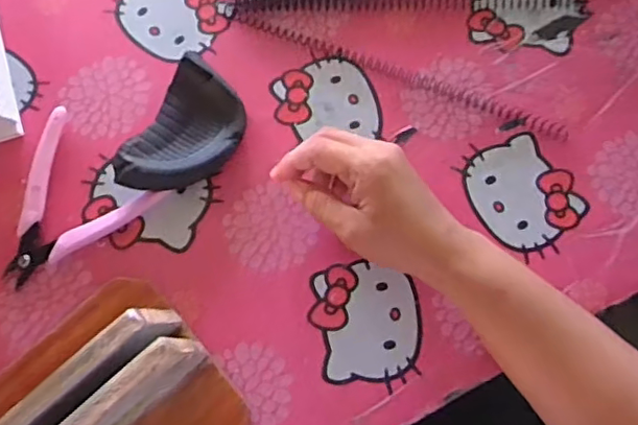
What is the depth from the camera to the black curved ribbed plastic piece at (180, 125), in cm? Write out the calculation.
Opposite edges: (205, 61), (119, 185)
Real size parallel to the image plane ~ 10.7 cm
Size in the image = sqrt((205 - 119)**2 + (185 - 61)**2) = 151 px
Focal length ~ 620 px
Distance = focal length * real size / size in the image = 620 * 10.7 / 151 = 43.9 cm
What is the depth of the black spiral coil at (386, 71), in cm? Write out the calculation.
Opposite edges: (241, 16), (568, 135)
Real size parallel to the image plane ~ 26.3 cm
Size in the image = sqrt((568 - 241)**2 + (135 - 16)**2) = 348 px
Distance = focal length * real size / size in the image = 620 * 26.3 / 348 = 46.9 cm
